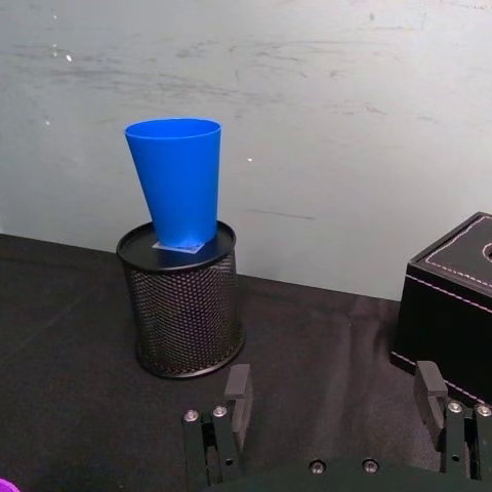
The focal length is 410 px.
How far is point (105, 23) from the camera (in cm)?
61.7
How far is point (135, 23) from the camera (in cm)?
60.3
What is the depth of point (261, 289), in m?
0.409
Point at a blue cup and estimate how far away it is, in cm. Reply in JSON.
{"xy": [175, 151], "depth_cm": 24.5}
